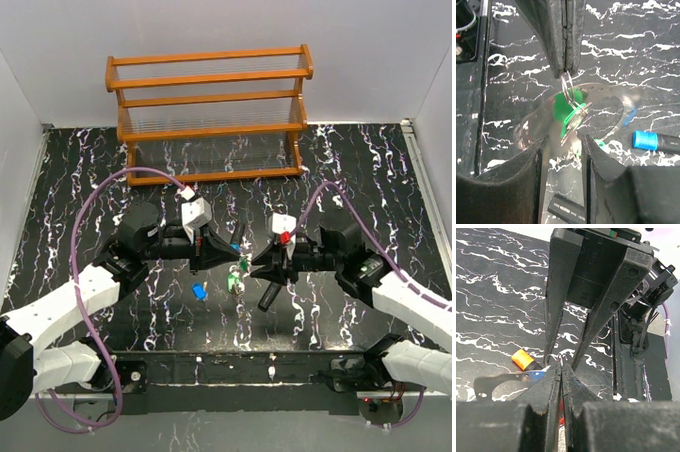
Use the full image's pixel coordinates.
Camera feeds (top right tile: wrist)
**Question:** Next: overall length of the blue cap at column 645, row 140. Report lengths in centimeters.
**Answer:** Approximately 3.5 centimetres.

**Question:** Edge to edge, how wide is the blue cap at column 645, row 140 (centimeters)?
**Answer:** Approximately 2.5 centimetres.

